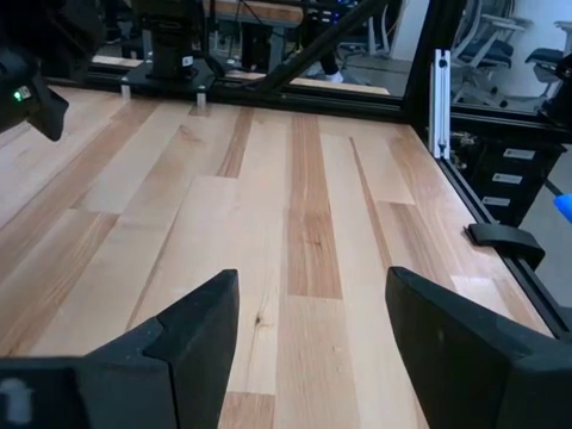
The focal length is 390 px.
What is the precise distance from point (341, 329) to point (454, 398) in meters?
0.18

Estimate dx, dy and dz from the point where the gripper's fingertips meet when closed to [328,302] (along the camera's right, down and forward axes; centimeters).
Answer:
(2.0, 4.0, 15.6)

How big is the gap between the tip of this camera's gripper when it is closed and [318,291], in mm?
168

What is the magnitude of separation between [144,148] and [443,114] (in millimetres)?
386

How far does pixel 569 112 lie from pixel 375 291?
0.55 meters

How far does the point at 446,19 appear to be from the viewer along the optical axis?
519 millimetres

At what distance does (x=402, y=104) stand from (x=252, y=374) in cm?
50.4

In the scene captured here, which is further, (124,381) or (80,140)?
(80,140)

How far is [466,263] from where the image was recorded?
31.8cm

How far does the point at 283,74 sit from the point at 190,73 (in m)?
0.14

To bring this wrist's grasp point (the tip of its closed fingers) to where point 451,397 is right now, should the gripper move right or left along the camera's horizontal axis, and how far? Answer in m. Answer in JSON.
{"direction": "right", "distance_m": 0.023}

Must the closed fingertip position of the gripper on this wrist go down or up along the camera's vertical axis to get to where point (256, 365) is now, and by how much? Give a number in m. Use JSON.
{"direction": "down", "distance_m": 0.065}

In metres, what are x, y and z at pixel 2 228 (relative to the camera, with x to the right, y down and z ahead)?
(-0.217, 0.010, 0.291)

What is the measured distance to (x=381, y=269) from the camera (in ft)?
0.99

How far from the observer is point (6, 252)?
0.27m

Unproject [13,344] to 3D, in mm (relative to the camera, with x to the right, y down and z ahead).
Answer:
(-152, 73, 210)

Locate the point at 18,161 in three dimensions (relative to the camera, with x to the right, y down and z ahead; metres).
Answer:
(-0.266, -0.053, 0.378)

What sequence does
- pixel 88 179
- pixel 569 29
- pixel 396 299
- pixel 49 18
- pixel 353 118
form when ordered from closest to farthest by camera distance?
pixel 396 299 → pixel 49 18 → pixel 88 179 → pixel 353 118 → pixel 569 29

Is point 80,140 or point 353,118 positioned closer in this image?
point 80,140

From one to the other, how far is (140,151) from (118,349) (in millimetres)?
399

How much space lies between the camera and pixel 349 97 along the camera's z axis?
2.040ft

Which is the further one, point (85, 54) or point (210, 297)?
point (85, 54)

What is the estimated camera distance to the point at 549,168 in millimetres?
631

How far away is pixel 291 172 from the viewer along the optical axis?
1.392 feet

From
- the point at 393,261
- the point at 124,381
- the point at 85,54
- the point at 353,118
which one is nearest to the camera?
the point at 124,381

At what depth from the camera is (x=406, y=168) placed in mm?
462

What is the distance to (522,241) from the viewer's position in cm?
33.6
